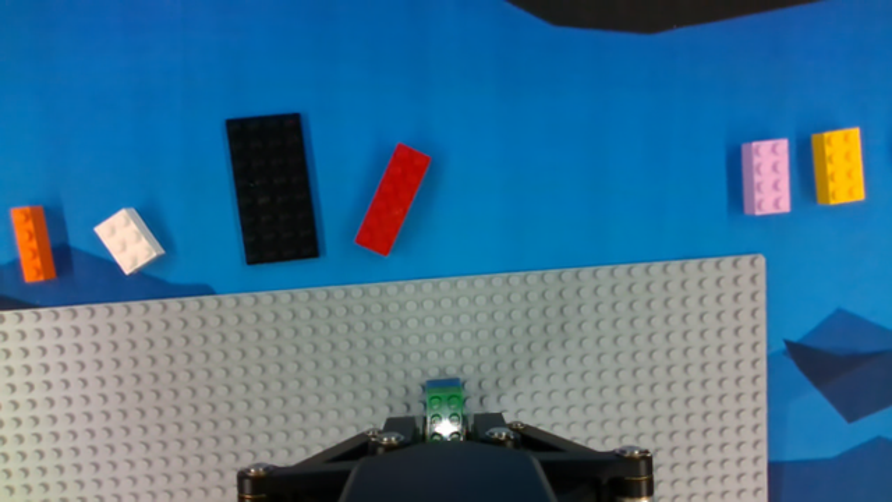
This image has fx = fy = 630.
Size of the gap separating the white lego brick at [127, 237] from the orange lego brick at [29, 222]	23 mm
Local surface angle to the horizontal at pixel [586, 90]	0 degrees
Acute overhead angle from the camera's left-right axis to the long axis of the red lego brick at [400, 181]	66 degrees
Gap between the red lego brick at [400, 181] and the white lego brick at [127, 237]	83 mm
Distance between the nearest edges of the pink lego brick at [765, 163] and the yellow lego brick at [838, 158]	15 mm
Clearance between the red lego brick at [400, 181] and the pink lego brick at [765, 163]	138 mm
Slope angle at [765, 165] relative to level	3 degrees
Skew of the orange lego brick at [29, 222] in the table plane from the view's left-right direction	81 degrees
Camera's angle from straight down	5 degrees
